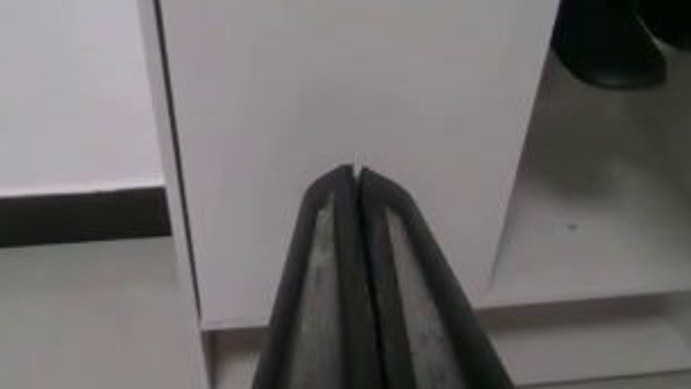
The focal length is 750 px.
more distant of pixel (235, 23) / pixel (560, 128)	Pixel (560, 128)
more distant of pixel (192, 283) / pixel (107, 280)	Pixel (107, 280)
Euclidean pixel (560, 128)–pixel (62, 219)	21.1 inches
